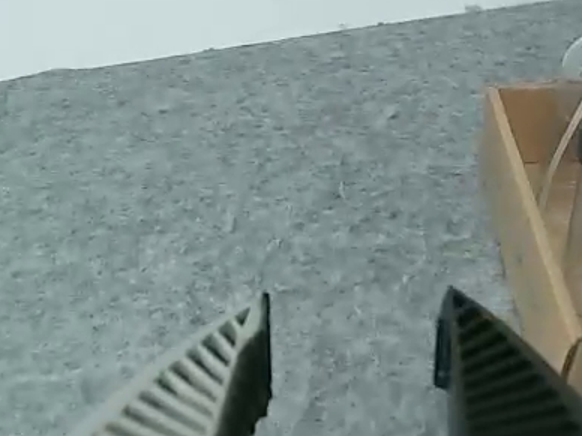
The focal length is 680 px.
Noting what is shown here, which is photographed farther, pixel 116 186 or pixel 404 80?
pixel 404 80

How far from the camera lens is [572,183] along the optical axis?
335 mm

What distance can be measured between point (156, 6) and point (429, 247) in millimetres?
264

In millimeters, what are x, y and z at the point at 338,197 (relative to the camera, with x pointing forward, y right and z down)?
(358, 25, -11)

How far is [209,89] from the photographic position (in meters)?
0.45

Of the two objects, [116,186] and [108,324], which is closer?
[108,324]

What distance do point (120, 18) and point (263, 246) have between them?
8.74 inches

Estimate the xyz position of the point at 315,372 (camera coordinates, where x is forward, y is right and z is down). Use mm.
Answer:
(279, 10, 63)

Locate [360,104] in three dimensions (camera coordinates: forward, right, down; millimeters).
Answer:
(422, 44, -72)

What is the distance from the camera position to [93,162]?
40.1 centimetres

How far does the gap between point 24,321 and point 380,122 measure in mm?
220

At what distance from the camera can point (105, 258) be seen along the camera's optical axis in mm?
342

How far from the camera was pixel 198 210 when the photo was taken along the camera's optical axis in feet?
1.19

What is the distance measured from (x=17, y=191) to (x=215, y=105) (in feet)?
0.41

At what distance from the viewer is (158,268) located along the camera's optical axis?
333 millimetres

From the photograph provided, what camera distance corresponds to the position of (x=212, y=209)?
1.185 feet

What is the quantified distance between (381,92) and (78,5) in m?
0.21

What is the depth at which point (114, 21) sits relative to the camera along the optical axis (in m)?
0.47

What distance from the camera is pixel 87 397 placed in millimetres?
283

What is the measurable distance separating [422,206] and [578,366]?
0.455 feet

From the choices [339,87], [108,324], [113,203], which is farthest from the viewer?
[339,87]

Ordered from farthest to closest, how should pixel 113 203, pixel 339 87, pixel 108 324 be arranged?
pixel 339 87 → pixel 113 203 → pixel 108 324

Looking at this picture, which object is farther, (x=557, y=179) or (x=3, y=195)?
(x=3, y=195)
